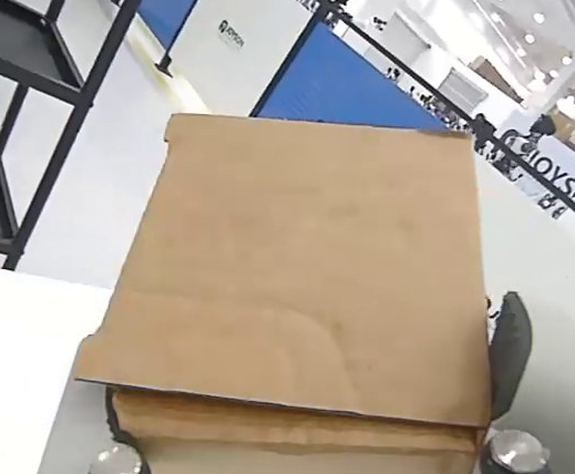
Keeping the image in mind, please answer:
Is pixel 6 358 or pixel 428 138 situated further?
pixel 6 358

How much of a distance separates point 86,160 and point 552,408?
96.26 inches

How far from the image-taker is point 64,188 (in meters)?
2.055

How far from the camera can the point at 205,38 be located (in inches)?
145.75

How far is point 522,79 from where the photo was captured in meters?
6.089

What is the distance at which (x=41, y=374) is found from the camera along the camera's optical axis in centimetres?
61.8

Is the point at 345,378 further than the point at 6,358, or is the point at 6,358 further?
the point at 6,358

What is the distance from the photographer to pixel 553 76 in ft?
19.565

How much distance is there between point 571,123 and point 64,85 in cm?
601.0

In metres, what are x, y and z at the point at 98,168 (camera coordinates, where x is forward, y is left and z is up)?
(2.329, 0.820, 0.263)

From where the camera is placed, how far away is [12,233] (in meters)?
1.069

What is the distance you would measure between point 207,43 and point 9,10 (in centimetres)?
271.2

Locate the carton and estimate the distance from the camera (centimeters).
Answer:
(298, 270), 10.9 centimeters

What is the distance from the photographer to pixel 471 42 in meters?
5.882

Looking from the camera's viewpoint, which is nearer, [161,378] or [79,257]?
[161,378]

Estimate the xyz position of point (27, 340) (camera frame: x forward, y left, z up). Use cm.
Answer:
(64.7, 31.9, -12.9)

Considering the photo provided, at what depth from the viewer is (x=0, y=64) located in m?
0.890

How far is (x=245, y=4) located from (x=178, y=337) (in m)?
3.682
